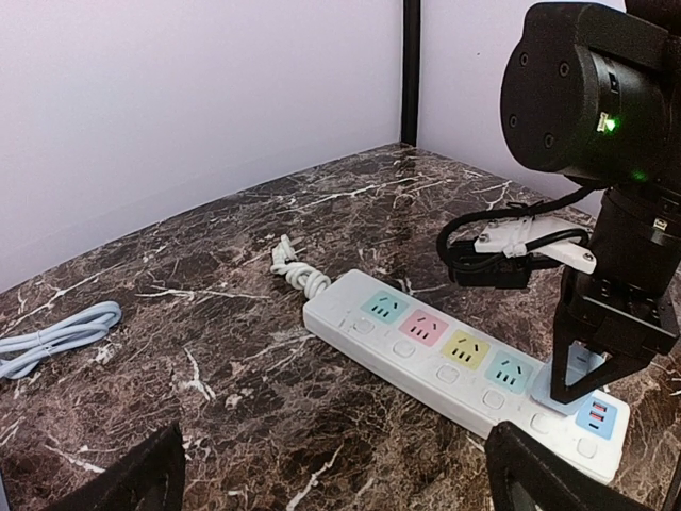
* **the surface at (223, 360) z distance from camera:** 318 millimeters.
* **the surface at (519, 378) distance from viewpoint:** 251 millimeters.
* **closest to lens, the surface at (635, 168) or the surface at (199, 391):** The surface at (635, 168).
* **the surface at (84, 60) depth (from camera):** 386 millimeters.
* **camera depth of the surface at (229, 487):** 219 millimeters.
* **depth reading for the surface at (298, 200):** 579 millimeters.
